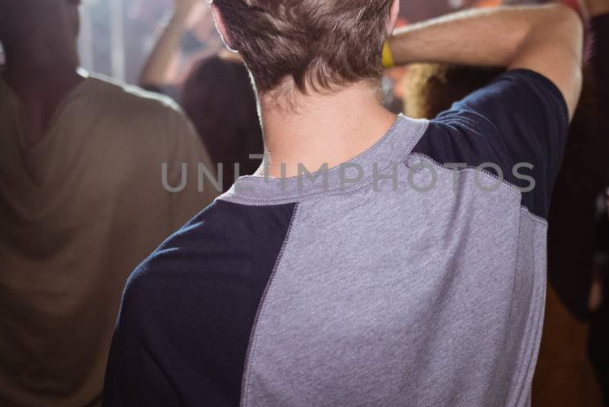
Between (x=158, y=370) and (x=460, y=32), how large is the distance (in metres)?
0.81

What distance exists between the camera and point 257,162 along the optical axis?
2.00 metres

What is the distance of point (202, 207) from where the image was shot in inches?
63.1

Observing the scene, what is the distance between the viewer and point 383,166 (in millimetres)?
825

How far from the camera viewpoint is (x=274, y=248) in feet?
2.57

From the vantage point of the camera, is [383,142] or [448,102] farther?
[448,102]

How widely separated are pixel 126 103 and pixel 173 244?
0.82 meters

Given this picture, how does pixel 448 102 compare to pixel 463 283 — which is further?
pixel 448 102

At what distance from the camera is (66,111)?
147cm

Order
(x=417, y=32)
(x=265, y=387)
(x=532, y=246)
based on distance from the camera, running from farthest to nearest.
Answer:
(x=417, y=32) > (x=532, y=246) > (x=265, y=387)

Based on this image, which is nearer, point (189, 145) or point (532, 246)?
point (532, 246)

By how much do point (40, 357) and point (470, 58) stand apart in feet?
3.63

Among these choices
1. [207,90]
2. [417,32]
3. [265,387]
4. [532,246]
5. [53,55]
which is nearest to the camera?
[265,387]

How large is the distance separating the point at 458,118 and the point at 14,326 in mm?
1066

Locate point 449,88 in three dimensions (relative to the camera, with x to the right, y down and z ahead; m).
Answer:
(0.32, -0.25, 1.41)

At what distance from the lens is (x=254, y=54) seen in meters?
0.83

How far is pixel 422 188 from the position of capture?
830 millimetres

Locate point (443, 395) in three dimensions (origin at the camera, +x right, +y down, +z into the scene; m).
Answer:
(0.18, 0.25, 0.86)

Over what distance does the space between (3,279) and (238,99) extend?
0.88 metres

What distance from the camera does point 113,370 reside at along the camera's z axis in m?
0.81

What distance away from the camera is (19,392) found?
1482 millimetres

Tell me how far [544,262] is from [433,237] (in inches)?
10.4

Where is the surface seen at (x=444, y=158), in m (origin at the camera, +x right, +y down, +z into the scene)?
(0.19, -0.06, 0.86)
